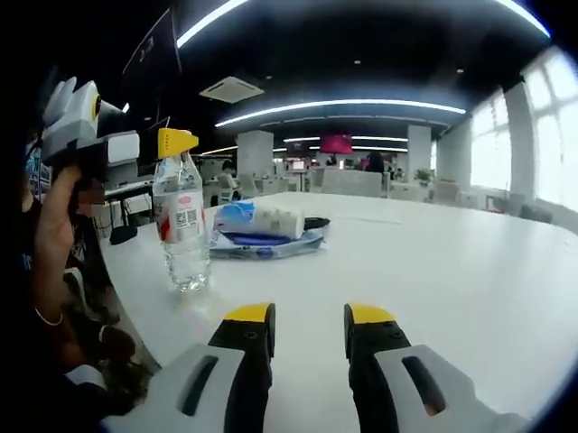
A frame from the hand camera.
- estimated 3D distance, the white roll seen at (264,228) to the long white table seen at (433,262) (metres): 0.319
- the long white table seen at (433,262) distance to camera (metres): 0.288
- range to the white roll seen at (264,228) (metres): 0.340
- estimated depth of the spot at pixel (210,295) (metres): 0.207
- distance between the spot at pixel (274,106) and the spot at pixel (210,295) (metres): 4.735
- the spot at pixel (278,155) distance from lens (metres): 5.066
